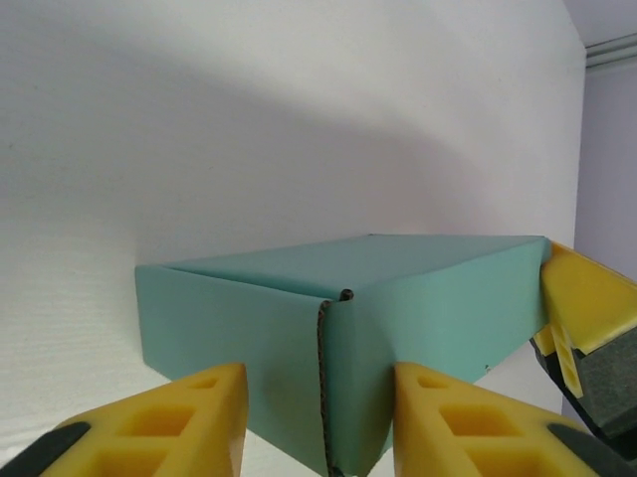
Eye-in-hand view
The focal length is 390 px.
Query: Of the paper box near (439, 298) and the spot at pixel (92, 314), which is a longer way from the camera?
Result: spot at pixel (92, 314)
